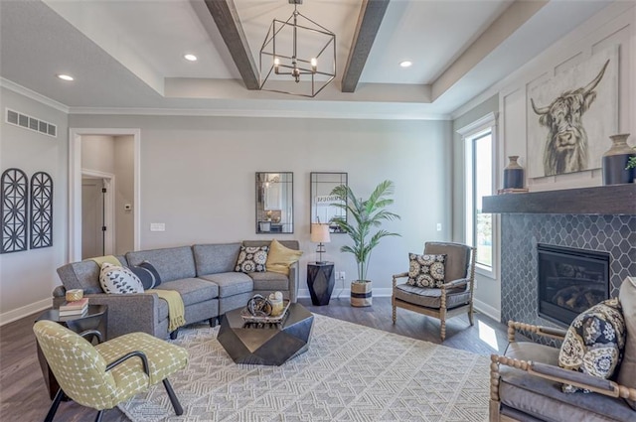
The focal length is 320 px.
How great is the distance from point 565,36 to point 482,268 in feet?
9.36

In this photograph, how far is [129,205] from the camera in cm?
671

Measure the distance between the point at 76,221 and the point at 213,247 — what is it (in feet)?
7.53

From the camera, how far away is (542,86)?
3273mm

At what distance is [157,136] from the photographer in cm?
505

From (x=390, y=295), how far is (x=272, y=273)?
2030 mm

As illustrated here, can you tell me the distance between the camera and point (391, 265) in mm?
5242

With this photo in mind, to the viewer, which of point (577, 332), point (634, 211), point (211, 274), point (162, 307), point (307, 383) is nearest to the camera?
point (577, 332)

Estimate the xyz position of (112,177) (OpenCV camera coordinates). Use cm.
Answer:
(-429, -71, 662)

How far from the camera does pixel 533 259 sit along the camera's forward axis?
341 cm

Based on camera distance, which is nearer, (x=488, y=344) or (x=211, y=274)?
(x=488, y=344)

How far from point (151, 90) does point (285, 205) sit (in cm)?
244

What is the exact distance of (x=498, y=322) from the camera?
3977 mm

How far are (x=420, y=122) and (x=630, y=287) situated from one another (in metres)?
4.11

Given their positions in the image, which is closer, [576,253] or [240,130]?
[576,253]

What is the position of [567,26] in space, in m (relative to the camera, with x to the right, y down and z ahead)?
(2.17, -1.60, 2.75)

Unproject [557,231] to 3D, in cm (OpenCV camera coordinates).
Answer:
(232, 20, 306)

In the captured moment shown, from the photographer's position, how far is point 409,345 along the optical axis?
329 centimetres

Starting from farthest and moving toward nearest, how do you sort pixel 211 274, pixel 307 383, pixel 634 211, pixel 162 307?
pixel 211 274 → pixel 162 307 → pixel 307 383 → pixel 634 211

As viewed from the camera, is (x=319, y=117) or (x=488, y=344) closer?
(x=488, y=344)

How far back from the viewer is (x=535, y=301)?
335cm

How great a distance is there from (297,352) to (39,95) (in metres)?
4.85

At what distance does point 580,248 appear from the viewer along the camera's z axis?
279 centimetres
